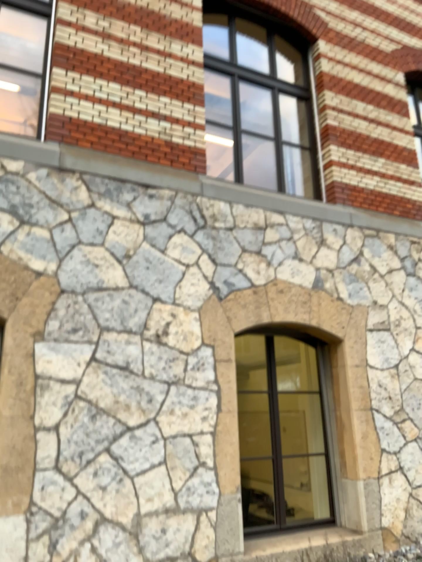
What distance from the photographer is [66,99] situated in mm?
4438

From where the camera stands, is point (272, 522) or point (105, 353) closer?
point (105, 353)

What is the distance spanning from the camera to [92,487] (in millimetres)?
3488

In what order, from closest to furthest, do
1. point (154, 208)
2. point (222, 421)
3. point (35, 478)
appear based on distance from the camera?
point (35, 478), point (222, 421), point (154, 208)

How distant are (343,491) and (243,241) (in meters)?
2.69

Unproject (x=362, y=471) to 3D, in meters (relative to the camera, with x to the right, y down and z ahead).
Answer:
(1.48, 1.92, 4.57)

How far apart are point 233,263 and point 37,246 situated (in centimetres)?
181

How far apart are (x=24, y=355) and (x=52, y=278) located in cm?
64

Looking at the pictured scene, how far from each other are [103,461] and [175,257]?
1821 millimetres

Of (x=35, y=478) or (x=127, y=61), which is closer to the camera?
(x=35, y=478)

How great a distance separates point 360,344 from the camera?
4.95 metres

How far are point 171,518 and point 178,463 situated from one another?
0.40 m

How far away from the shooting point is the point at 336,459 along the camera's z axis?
4828 mm

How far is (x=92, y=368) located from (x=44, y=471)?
2.62 feet

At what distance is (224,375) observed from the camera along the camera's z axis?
4.20m

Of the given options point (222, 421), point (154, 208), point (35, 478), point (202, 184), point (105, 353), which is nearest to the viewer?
point (35, 478)

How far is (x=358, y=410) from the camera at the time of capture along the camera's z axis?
4.72m

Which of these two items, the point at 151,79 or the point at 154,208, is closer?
the point at 154,208

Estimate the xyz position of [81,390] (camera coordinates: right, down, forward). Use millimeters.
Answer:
(-992, 893, 3623)

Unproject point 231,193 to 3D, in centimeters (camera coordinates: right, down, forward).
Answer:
(21, -84, 482)

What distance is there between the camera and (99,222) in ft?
13.3

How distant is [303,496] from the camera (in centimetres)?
477

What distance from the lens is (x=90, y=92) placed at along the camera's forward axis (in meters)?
4.53
